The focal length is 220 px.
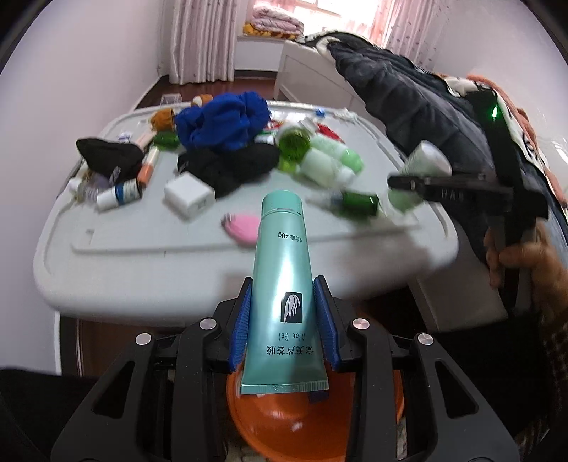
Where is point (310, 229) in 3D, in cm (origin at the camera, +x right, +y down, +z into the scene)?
(2.8, -0.2, 24.9)

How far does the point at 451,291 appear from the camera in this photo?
38.1 cm

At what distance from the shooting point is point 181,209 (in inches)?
8.64

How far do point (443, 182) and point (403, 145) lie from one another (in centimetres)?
39.1

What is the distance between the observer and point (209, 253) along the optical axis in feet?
0.68

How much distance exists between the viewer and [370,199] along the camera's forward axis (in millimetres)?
255

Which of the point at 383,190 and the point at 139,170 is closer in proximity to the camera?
the point at 139,170

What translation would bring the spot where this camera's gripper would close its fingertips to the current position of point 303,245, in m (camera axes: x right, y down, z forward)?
(0.011, -0.026, 0.002)

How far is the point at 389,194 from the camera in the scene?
0.748 ft

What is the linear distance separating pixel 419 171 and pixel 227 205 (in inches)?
8.54

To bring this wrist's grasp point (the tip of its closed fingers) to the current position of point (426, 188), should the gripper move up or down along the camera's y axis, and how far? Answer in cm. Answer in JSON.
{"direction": "up", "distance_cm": 7.1}

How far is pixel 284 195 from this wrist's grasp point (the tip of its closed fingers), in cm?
6.4

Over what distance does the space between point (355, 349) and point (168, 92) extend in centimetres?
196.3

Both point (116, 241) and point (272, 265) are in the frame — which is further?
point (116, 241)

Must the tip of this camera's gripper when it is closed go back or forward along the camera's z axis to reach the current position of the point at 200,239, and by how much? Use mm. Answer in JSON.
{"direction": "forward", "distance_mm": 84}

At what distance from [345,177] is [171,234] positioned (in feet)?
0.72

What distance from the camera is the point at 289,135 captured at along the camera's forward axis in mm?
283

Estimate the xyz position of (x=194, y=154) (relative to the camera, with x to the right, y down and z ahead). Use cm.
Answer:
(-12.2, -10.3, 26.3)

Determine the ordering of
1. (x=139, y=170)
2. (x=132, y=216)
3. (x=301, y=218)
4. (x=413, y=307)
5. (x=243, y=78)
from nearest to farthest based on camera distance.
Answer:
(x=301, y=218) < (x=132, y=216) < (x=139, y=170) < (x=413, y=307) < (x=243, y=78)

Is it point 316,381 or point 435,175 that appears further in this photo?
point 435,175

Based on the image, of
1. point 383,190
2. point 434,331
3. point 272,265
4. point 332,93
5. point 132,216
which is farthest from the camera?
point 332,93

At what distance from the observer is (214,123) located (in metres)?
0.26

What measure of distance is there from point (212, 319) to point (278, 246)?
60 mm

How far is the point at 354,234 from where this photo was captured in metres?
0.26

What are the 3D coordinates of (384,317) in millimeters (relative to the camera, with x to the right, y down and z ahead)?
(288, 252, 555)

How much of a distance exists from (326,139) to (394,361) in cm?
30.9

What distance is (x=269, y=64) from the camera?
163.4 cm
